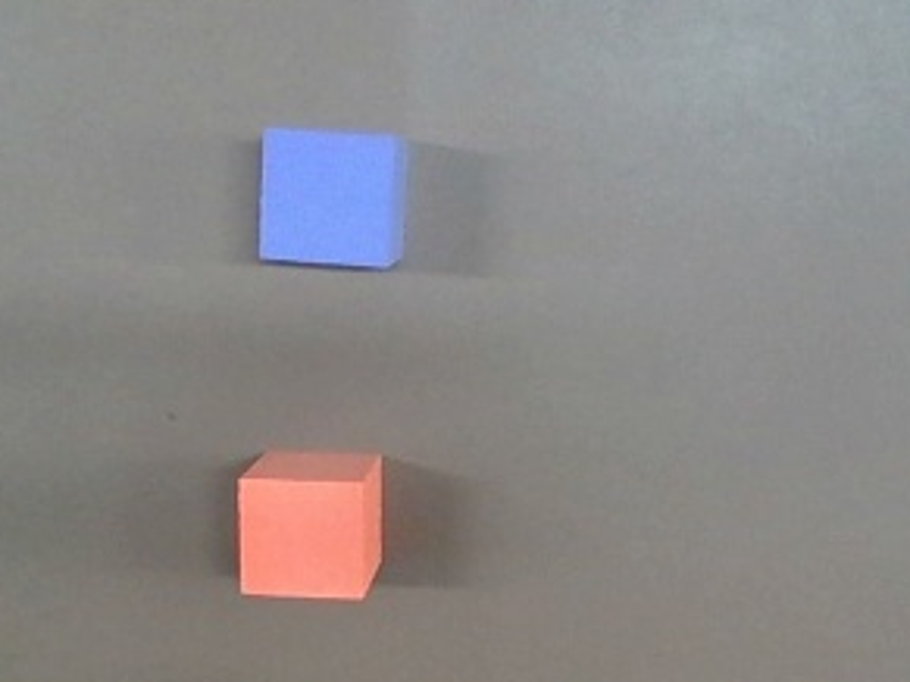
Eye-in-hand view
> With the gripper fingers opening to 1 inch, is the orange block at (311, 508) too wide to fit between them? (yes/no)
Yes
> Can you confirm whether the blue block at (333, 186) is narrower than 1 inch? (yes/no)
No
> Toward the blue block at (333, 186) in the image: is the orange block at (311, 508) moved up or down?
up
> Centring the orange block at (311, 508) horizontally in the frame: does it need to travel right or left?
right
